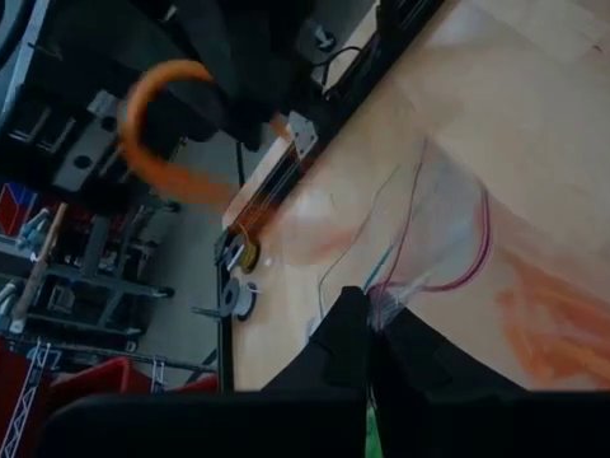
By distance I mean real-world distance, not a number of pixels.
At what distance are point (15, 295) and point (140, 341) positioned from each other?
102.9 cm

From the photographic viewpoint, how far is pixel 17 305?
3.27 metres

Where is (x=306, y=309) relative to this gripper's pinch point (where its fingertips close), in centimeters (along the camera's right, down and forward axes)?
(-1.4, 8.9, 44.6)

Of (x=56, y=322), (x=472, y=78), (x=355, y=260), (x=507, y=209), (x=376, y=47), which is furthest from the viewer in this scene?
(x=56, y=322)

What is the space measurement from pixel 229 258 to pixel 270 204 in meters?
0.13

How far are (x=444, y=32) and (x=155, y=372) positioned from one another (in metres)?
1.29

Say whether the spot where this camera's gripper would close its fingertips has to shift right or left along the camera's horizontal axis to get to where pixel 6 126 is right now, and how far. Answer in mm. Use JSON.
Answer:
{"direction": "left", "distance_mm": 125}

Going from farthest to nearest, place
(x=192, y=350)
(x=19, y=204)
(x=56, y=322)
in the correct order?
(x=19, y=204) → (x=56, y=322) → (x=192, y=350)

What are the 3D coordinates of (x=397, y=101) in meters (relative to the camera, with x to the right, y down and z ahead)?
(0.125, -0.172, 0.548)

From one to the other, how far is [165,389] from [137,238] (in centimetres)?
288.0

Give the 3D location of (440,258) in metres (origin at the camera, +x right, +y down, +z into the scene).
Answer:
(0.133, 0.029, 0.396)

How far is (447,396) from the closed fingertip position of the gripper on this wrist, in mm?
55

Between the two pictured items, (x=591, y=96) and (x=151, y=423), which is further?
(x=591, y=96)

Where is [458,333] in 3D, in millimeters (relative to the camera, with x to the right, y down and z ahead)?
(135, 92, 351)

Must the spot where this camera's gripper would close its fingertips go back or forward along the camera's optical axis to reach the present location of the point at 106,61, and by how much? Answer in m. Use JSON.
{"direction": "forward", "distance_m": 0.039}

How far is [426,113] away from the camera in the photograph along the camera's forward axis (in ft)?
1.61

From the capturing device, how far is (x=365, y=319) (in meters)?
0.08

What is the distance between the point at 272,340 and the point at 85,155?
0.48 m

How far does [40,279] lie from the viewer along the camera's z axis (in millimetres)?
3271

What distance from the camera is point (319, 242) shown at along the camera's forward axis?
58.8 centimetres

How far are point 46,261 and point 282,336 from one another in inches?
131.37

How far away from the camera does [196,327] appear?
278.7cm

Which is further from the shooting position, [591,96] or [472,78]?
[472,78]

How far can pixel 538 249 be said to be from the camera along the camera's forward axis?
0.32 metres

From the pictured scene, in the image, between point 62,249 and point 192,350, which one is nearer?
point 192,350

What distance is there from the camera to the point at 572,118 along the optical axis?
329 millimetres

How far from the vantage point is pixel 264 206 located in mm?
744
